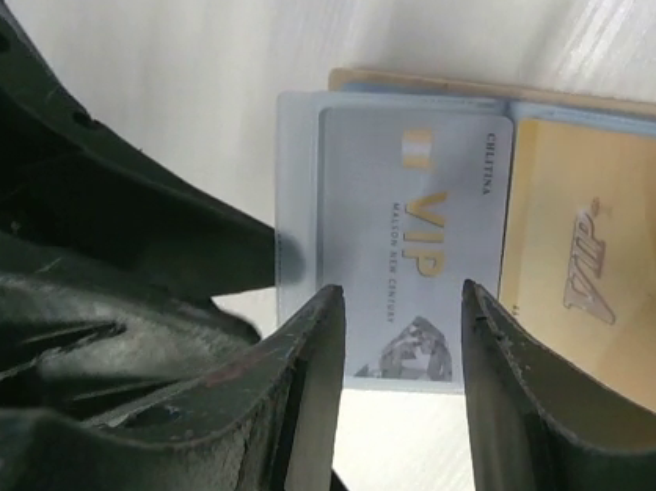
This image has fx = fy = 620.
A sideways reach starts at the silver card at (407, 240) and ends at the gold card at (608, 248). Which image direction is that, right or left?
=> right
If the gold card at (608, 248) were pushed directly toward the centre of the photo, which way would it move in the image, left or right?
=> left
